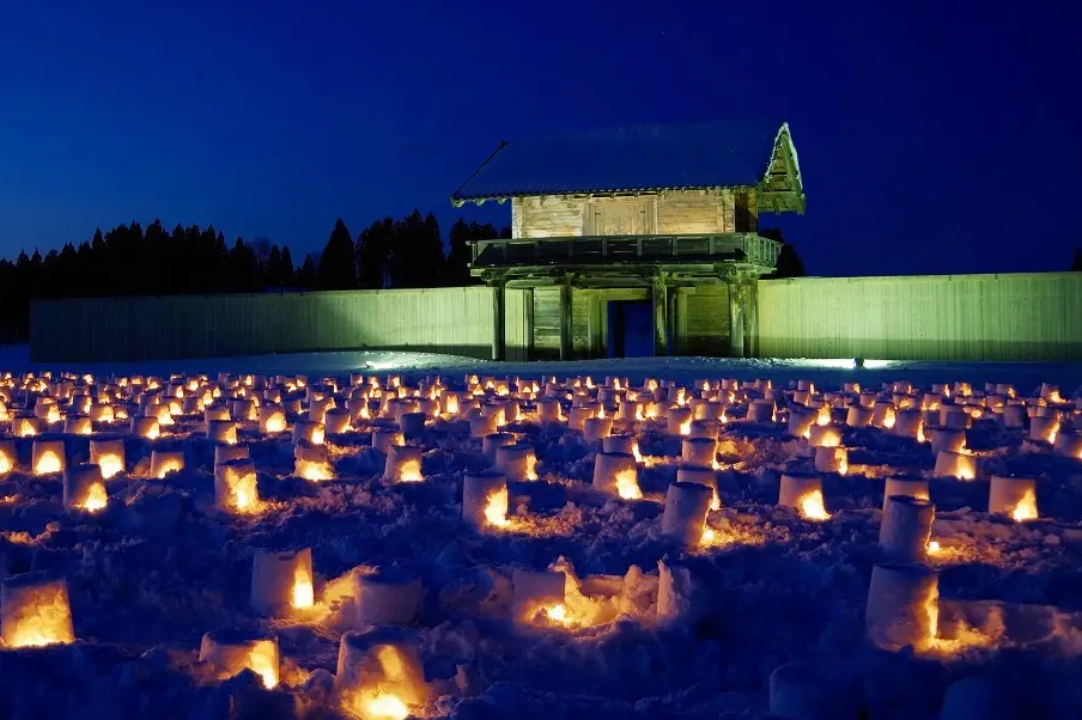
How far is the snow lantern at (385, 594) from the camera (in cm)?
546.5
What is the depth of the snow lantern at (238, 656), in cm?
472.1
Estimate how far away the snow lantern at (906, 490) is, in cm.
751.6
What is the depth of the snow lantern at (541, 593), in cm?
552.7
